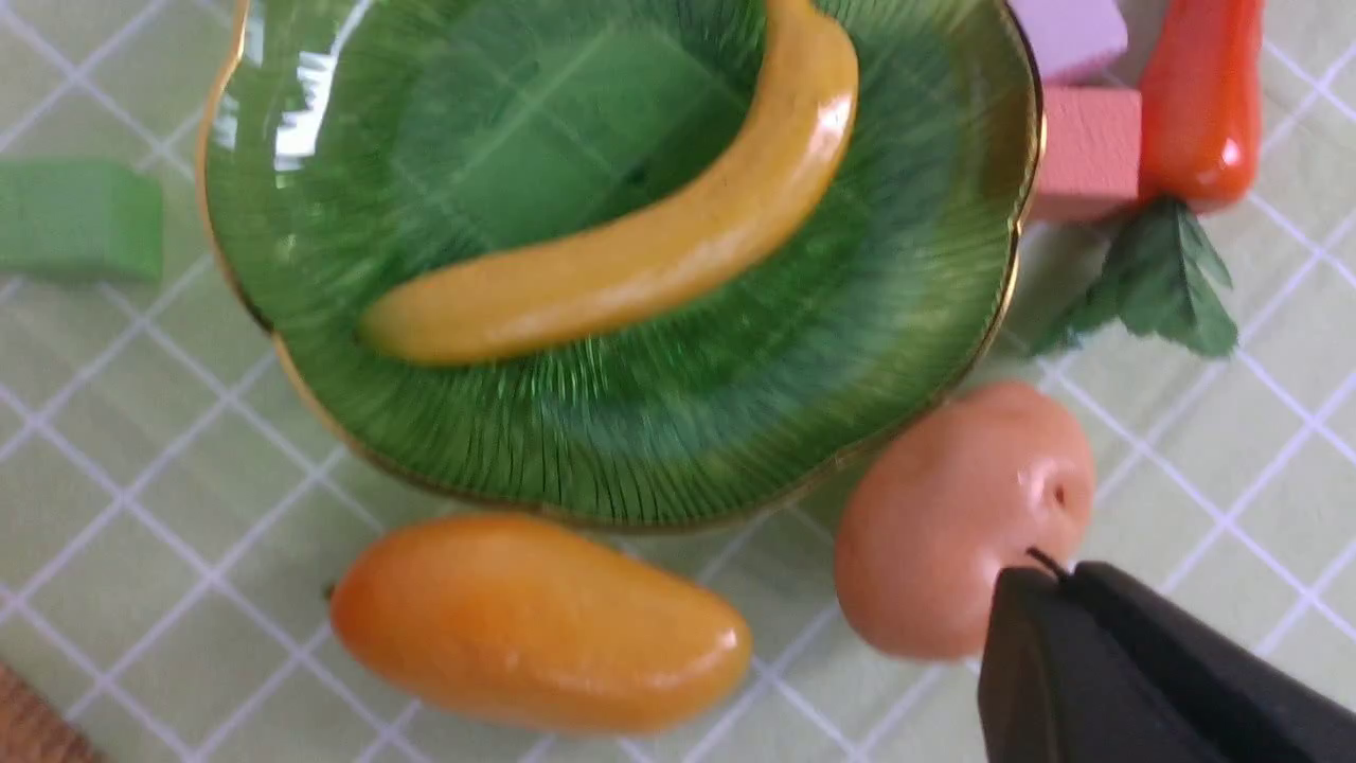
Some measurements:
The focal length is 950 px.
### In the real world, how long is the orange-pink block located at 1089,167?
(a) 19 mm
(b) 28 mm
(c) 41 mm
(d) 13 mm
c

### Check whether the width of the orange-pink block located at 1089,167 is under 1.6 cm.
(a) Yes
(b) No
b

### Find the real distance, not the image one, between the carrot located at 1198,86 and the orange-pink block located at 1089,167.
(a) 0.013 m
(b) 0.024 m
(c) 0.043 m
c

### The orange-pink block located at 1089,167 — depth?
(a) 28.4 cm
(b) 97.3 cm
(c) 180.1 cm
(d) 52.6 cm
a

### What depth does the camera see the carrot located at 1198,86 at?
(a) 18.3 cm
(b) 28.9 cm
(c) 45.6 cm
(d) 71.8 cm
b

